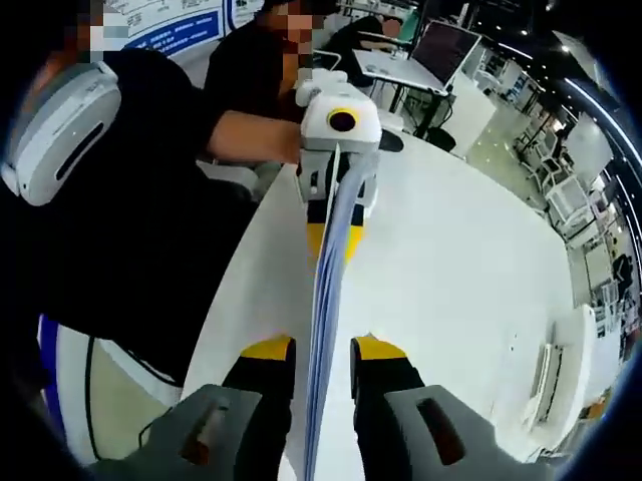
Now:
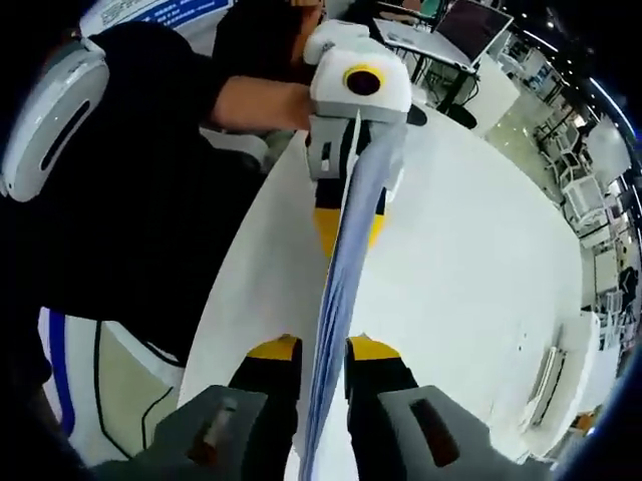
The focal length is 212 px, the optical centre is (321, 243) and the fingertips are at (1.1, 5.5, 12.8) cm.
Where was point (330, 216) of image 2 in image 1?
[319, 229]
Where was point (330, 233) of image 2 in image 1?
[318, 241]
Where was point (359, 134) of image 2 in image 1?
[339, 163]
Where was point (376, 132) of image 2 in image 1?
[353, 161]
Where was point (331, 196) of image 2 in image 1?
[319, 214]
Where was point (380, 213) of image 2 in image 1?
[357, 225]
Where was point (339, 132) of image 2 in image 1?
[324, 163]
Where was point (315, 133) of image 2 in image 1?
[304, 164]
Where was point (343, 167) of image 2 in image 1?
[328, 190]
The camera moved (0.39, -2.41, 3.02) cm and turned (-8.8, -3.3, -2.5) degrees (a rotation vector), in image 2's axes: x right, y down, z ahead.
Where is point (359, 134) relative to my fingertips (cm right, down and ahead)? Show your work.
Match in image 1: (339, 163)
Lens distortion: too large to triangulate
Depth ≈ 15.3 cm
Right of the camera ≈ 3.0 cm
Down from the camera ≈ -8.8 cm
From the fingertips = (right, down, depth) − fingertips = (3.0, -8.8, 15.3) − (1.1, 5.5, 12.8) = (1.9, -14.3, 2.5) cm
Between the fingers? no
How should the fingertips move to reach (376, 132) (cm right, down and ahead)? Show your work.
Match in image 1: (353, 161)
Lens distortion: too large to triangulate
Depth ≈ 14.5 cm
Right of the camera ≈ 4.3 cm
Down from the camera ≈ -8.6 cm
From the fingertips = (right, down, depth) − fingertips = (4.3, -8.6, 14.5) − (1.1, 5.5, 12.8) = (3.2, -14.1, 1.7) cm
Between the fingers? no
